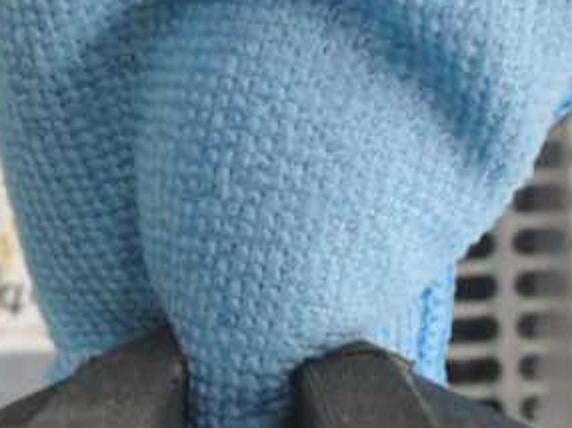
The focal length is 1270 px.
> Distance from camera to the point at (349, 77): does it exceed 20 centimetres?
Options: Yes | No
No
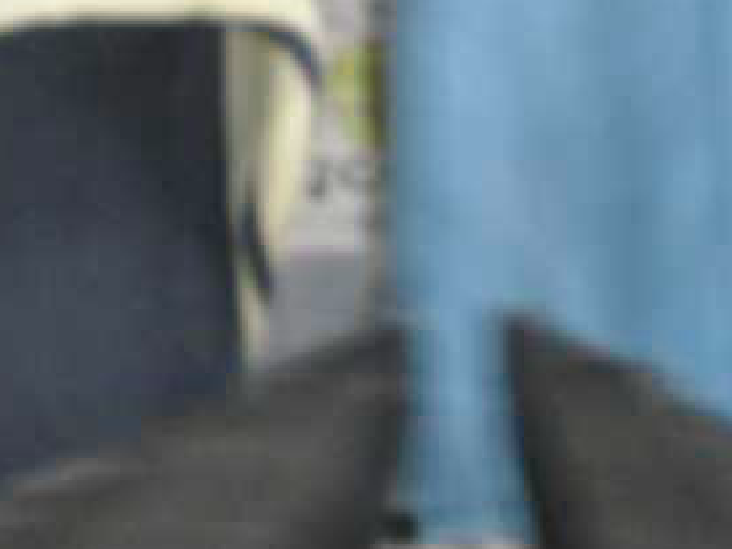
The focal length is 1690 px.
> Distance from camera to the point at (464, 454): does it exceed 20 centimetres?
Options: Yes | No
Yes
